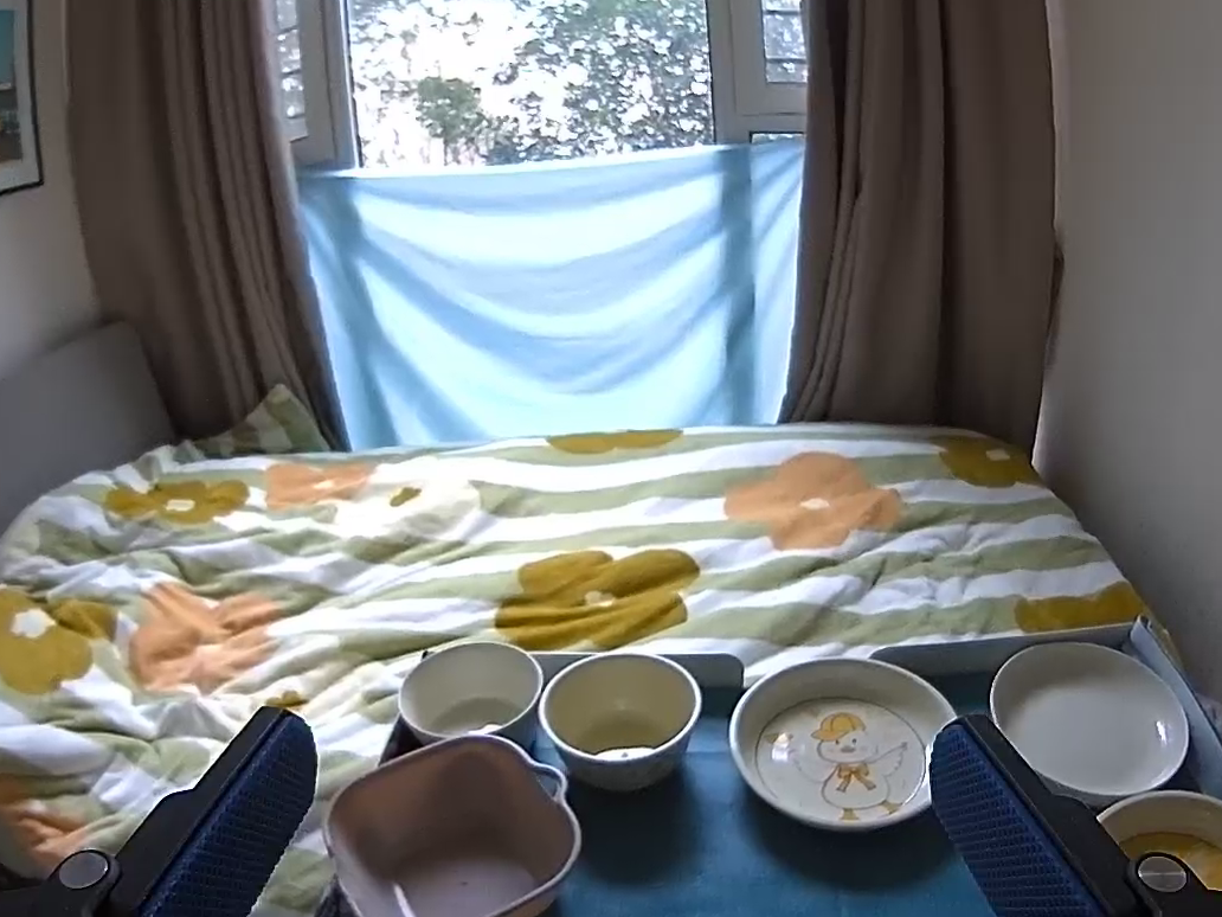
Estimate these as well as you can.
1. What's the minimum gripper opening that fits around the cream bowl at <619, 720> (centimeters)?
11
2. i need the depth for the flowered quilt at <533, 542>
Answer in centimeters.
117
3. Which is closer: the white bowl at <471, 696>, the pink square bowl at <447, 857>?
pink square bowl
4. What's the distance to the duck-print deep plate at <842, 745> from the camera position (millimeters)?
518
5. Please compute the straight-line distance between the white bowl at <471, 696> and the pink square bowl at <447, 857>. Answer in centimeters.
15
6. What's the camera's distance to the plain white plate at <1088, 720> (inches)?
20
